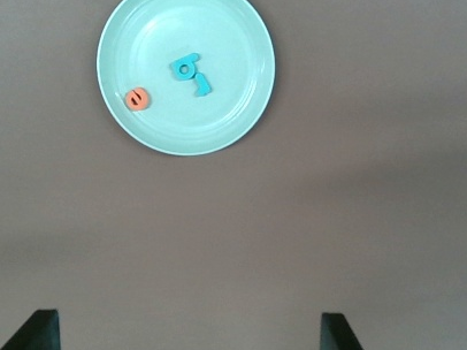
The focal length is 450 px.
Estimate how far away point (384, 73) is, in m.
0.523
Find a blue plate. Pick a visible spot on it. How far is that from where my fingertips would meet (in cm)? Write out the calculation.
Where the fingertips would meet: pixel (194, 322), depth ~ 16.4 cm
Blue plate: pixel (183, 38), depth ~ 50.8 cm
Forward = object depth - fingertip depth = 50.8 - 16.4 = 34.4 cm
Right of the fingertips ~ -3.5 cm
Down from the fingertips ~ -19.9 cm
Total distance = sqrt(forward**2 + right**2 + down**2) = sqrt(34.4**2 + (-3.5)**2 + (-19.9)**2) = 39.9 cm
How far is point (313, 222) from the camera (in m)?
0.576
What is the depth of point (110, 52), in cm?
50.1
